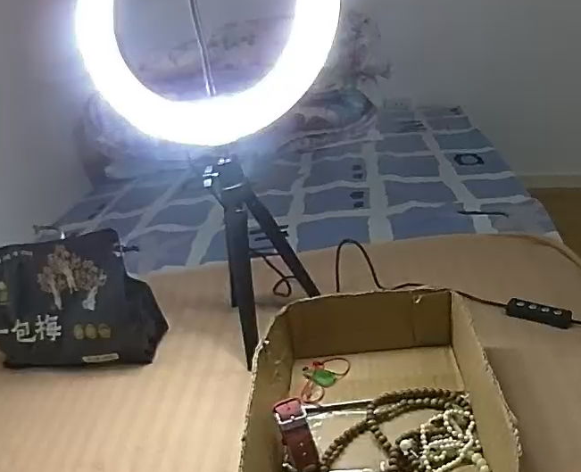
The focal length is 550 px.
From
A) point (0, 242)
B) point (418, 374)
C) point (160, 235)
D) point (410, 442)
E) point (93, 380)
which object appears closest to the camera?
point (410, 442)

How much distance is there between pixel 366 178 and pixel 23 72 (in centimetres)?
80.6

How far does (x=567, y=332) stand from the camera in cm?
49.7

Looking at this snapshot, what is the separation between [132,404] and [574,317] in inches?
18.34

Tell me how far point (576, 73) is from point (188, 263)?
4.701ft

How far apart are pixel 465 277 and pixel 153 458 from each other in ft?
1.330

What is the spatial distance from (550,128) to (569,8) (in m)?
0.422

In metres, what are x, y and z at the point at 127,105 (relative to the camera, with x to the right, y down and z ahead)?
(-0.166, -0.132, 0.523)

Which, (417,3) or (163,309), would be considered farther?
(417,3)

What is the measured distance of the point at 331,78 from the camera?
1.233 metres

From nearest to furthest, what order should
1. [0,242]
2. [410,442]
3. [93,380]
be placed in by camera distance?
[410,442] → [93,380] → [0,242]

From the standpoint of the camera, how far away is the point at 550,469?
34.4cm

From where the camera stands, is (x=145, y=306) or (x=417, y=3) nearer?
(x=145, y=306)

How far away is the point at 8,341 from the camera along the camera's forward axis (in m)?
0.606

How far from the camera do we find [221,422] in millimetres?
466

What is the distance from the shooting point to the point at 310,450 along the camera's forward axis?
0.360m

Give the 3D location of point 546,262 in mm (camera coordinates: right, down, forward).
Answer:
(318, 27, 636)

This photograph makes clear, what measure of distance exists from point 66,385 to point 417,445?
396mm

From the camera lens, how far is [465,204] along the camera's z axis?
86.8 centimetres

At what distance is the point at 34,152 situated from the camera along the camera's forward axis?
1.154 meters

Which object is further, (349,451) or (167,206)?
(167,206)

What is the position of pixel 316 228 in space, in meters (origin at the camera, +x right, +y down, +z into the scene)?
(0.040, -0.011, 0.858)

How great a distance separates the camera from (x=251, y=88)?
1.590ft
